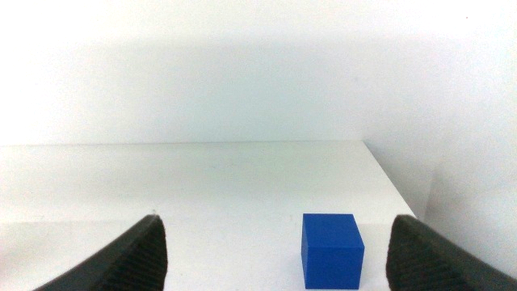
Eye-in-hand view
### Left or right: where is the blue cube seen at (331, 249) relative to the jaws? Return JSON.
{"estimate": "right"}

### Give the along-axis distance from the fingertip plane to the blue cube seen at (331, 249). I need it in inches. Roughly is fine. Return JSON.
{"estimate_in": 6}

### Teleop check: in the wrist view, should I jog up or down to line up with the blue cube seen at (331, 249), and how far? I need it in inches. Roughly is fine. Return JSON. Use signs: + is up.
{"up_in": -5}

